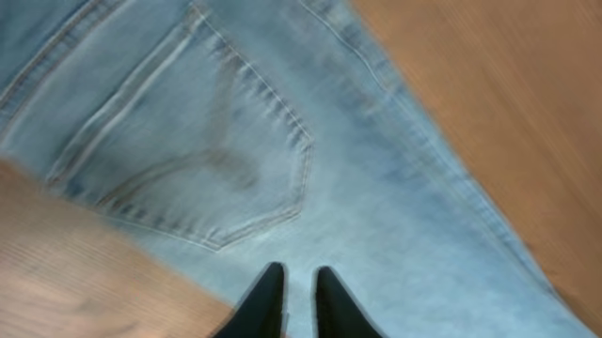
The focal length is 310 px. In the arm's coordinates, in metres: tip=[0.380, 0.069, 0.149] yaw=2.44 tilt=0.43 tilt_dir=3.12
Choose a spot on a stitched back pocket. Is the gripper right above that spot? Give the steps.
Stitched back pocket: at (217, 160)
Going straight down, the gripper lands at: (235, 175)
Error right in the image ≈ -0.014 m
Error up in the image ≈ 0.013 m
Image right, in the arm's axes = (cos(yaw), sin(yaw)) = (cos(2.44), sin(2.44)) = (-0.764, 0.645)
Image up, in the arm's axes = (-sin(yaw), cos(yaw)) = (-0.645, -0.764)
Move = error right × image right + error up × image up = -0.014 × (-0.764, 0.645) + 0.013 × (-0.645, -0.764) = (0.002, -0.019) m
Target = tip + move = (0.380, 0.069) + (0.002, -0.019) = (0.382, 0.050) m
Length of the move = √(0.002² + (-0.019)²) = 0.019 m
Lined up (within 0.02 m)? 0.019 < 0.02, so yes
